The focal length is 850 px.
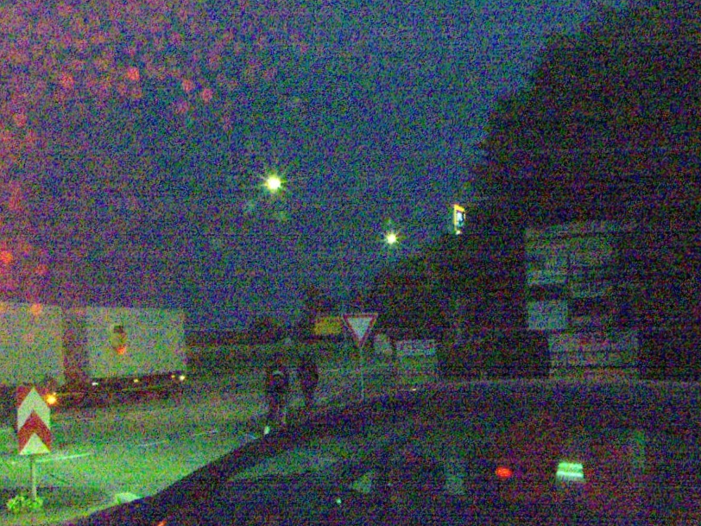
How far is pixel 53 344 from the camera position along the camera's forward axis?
3071 cm

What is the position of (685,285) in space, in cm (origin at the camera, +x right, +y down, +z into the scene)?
(797, 57, 2098)

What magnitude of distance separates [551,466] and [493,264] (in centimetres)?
2502

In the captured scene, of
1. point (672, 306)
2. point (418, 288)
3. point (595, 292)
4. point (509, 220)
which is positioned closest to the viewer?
point (672, 306)

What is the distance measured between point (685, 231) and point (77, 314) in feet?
74.2

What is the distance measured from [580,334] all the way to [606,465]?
95.8 ft

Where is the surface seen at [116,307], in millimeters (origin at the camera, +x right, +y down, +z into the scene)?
(-9730, 1757, 34580)

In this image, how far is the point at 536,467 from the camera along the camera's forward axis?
2.26 metres

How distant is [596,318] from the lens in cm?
2525

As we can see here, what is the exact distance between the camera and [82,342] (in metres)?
33.1

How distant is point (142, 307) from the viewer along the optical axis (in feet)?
120

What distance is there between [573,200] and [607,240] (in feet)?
8.52

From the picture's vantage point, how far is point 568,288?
94.3 feet

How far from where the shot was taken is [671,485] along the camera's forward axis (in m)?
2.44

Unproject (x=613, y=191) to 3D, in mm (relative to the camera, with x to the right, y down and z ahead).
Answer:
(7483, -1893, 25361)

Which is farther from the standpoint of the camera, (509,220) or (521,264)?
(521,264)

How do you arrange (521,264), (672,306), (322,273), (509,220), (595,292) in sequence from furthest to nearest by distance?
(521,264) → (509,220) → (595,292) → (672,306) → (322,273)

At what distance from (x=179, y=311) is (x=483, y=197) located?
17314mm

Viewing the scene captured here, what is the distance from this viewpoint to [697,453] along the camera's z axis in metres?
2.18

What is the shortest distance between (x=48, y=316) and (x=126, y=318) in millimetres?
4959

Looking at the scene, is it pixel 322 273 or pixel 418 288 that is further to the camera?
pixel 418 288

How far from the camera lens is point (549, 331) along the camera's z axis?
84.5ft
